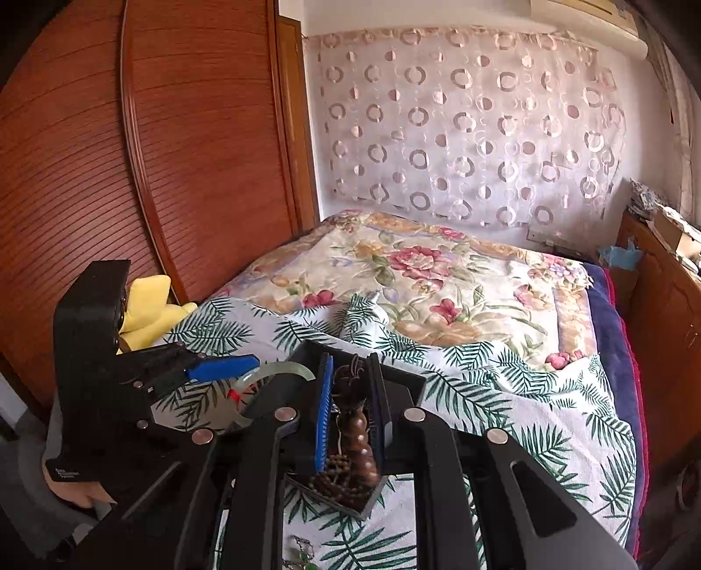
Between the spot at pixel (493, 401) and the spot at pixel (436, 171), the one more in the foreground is the spot at pixel (493, 401).
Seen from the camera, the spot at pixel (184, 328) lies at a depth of 0.4 meters.
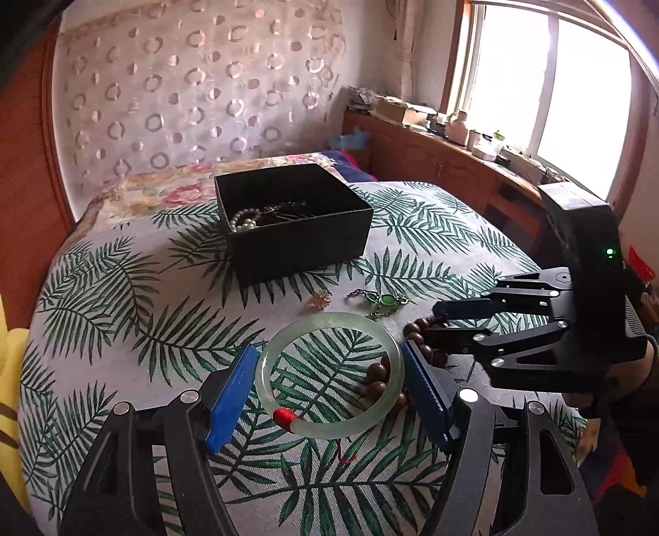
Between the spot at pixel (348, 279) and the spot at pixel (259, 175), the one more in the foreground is the spot at pixel (348, 279).
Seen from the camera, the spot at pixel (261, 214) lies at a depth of 0.3 meters.
